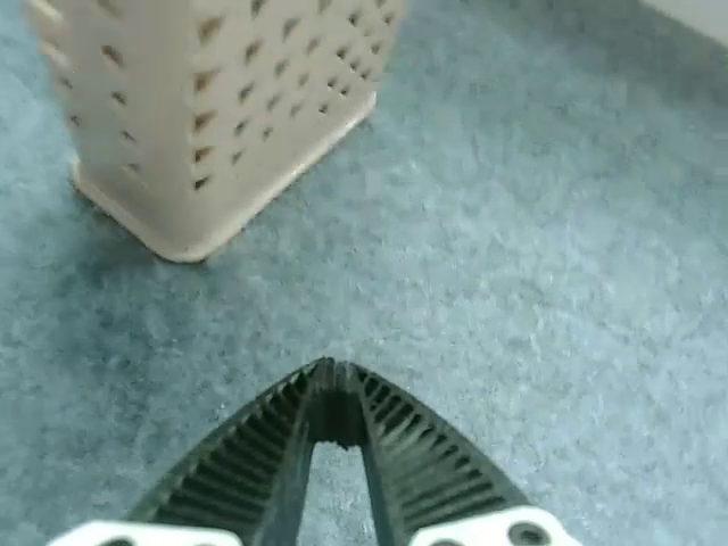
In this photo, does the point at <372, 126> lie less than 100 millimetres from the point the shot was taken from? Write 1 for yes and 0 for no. 0
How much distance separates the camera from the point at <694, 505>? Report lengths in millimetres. 225 millimetres
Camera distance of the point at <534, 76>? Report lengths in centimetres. 34.7 centimetres
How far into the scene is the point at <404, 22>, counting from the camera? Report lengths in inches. 13.3 inches
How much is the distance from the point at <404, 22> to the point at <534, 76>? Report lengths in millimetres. 94 millimetres
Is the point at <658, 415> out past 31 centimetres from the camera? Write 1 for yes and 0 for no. 0
